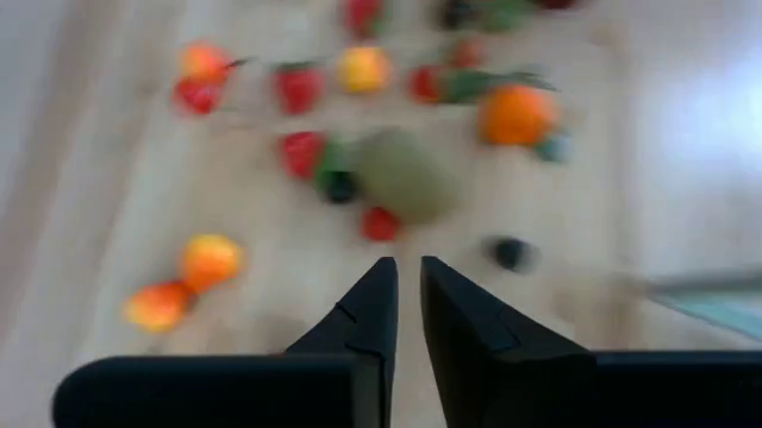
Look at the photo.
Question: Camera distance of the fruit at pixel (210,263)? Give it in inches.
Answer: approximately 8.9 inches

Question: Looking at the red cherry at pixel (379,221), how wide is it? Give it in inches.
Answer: approximately 0.9 inches

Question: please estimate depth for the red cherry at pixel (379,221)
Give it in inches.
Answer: approximately 9.9 inches

